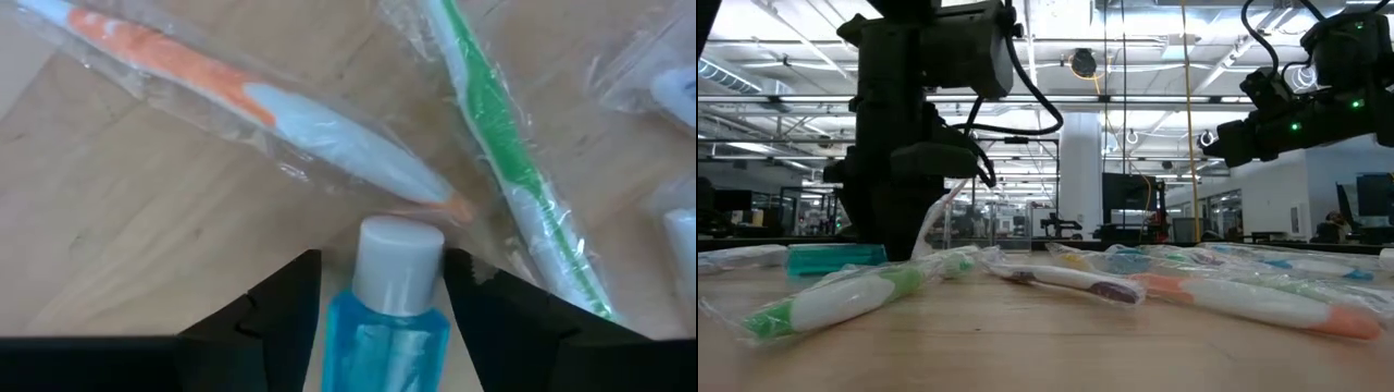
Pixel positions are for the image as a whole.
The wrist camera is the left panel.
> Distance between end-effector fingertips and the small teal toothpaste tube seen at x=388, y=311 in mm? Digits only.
22
